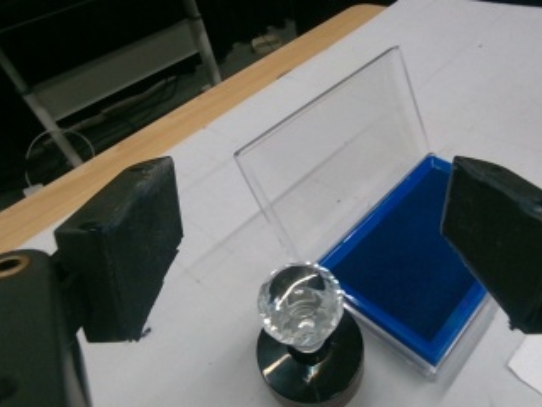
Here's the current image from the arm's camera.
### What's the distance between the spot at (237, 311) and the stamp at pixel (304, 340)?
Looks like 88 millimetres.

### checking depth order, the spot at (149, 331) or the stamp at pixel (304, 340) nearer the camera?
Should be the stamp at pixel (304, 340).

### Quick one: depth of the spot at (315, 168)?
Roughly 219 millimetres.

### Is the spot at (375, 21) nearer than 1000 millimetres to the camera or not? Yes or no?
Yes

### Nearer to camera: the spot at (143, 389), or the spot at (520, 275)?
That would be the spot at (520, 275).

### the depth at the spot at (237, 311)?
Depth: 226 millimetres.

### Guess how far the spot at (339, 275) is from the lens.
212 millimetres.

